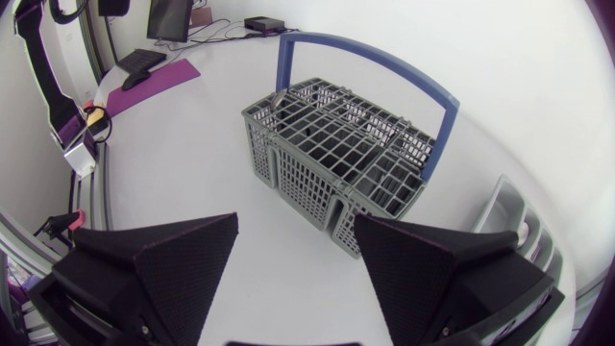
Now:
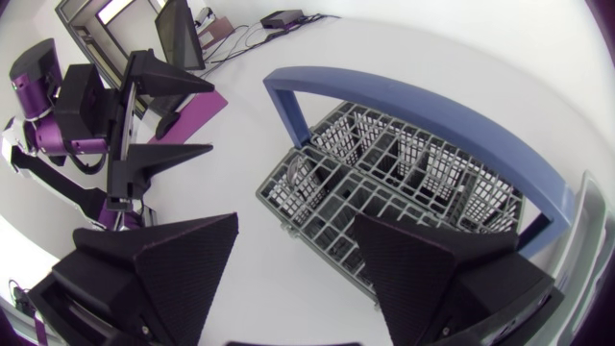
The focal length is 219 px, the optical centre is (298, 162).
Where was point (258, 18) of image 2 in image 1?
[243, 17]
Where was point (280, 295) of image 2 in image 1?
hidden
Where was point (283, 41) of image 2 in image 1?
[259, 43]
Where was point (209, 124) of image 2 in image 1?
[179, 87]
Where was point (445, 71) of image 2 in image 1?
[390, 95]
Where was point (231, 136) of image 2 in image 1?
[199, 99]
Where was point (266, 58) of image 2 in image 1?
[242, 50]
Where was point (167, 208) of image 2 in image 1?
[122, 146]
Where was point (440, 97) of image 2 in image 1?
[381, 54]
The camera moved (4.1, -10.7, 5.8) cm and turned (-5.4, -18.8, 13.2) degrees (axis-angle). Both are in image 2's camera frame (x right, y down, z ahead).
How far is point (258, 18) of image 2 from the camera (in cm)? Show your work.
Match in image 1: (243, 17)
Lens distortion: too large to triangulate
Depth ≈ 128.2 cm
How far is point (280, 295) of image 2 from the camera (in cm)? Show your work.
Match in image 1: hidden, so can't triangulate
Depth ≈ 25.2 cm
